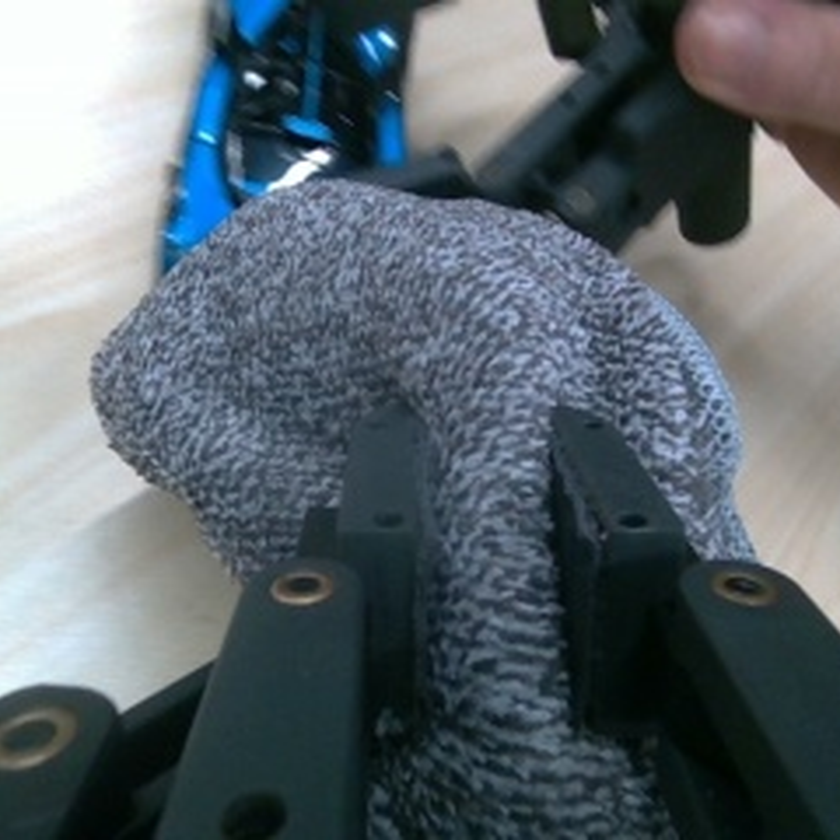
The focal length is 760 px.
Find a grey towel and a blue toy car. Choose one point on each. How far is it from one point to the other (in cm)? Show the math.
Grey towel: at (362, 295), depth ≈ 10.1 cm
Blue toy car: at (295, 113), depth ≈ 20.7 cm
Gap across the image ≈ 7.1 cm
Depth gap = 20.7 − 10.1 = 10.6 cm
Distance = √(gap across the image² + depth gap²) = √(7.1² + 10.6²) = 12.8 cm
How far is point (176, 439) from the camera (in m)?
0.111
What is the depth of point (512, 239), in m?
0.103
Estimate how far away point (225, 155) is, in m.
0.204
